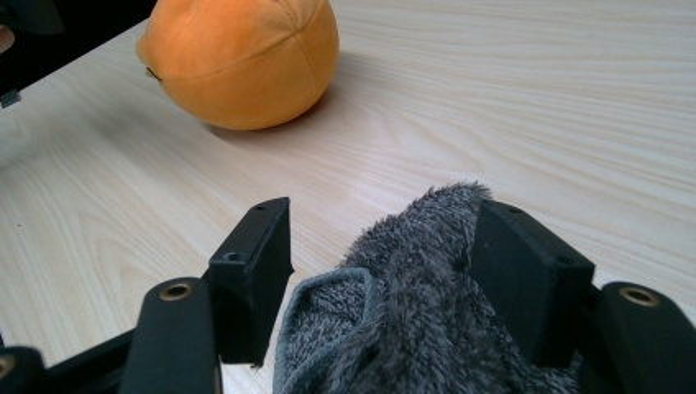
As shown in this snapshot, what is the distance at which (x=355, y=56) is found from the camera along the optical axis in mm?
296

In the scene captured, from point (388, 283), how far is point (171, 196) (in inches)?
6.75

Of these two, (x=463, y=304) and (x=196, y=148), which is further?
(x=196, y=148)

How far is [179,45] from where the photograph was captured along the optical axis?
21.4 centimetres

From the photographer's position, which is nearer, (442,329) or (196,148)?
(442,329)

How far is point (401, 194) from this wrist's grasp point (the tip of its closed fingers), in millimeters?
82

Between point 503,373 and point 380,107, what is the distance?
0.609ft

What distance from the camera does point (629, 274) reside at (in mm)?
139

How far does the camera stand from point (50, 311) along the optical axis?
0.20 m

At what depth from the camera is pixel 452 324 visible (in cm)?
10.4

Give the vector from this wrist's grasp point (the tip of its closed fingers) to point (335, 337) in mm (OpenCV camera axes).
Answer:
(-13, 38, 5)

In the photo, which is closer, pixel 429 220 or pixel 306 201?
pixel 429 220

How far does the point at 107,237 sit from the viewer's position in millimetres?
230

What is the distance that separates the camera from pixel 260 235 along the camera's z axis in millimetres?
83

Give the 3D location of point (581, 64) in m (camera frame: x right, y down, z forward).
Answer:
(0.147, -0.083, 0.220)

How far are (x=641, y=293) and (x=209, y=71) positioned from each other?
8.69 inches

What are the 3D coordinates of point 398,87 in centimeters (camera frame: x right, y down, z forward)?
(3.7, -7.9, 25.4)

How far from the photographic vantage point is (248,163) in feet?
0.79

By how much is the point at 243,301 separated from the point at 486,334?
0.237 ft

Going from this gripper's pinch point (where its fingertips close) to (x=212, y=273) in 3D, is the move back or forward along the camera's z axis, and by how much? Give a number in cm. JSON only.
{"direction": "back", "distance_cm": 4.1}

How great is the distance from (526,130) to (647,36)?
4.35 inches

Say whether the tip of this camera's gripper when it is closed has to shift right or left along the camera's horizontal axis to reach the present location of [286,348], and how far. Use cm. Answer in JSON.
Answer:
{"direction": "left", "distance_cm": 3.0}

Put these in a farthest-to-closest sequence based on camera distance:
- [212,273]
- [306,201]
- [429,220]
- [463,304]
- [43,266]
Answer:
[43,266] → [306,201] → [429,220] → [463,304] → [212,273]

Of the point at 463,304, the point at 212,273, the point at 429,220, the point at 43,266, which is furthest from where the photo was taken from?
the point at 43,266

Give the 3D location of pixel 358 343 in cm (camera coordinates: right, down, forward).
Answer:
(0.4, 4.7, 11.4)

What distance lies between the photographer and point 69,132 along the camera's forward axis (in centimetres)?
34.4

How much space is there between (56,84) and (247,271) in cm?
52.6
